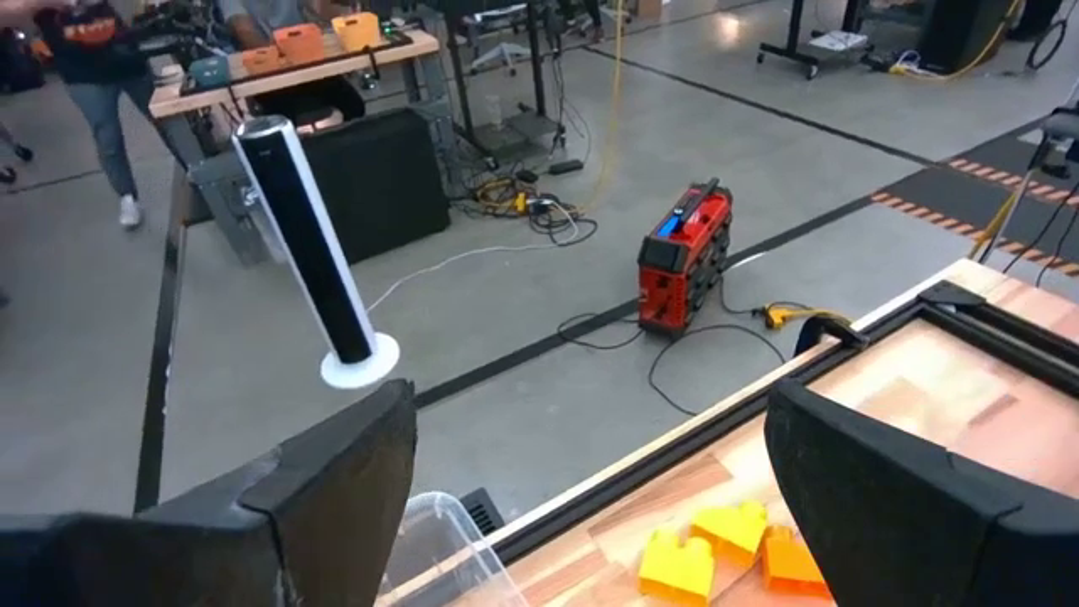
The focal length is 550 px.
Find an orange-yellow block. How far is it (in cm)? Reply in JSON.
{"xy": [676, 574], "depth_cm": 50.0}
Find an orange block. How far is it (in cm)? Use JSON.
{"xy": [793, 574], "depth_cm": 48.9}
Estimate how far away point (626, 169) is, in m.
3.167
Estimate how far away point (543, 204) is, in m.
2.880
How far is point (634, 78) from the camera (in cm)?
441.8
